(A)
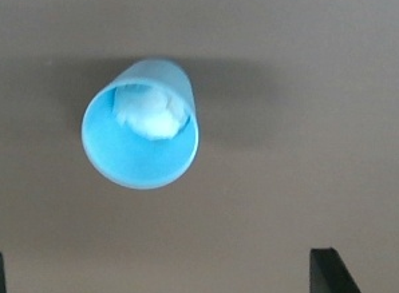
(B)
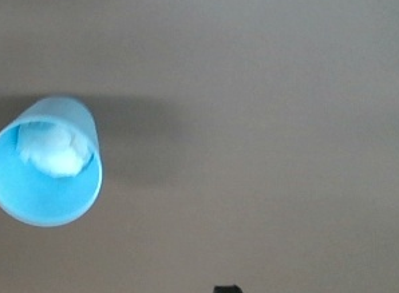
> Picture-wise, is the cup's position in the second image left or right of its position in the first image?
left
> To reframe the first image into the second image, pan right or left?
right
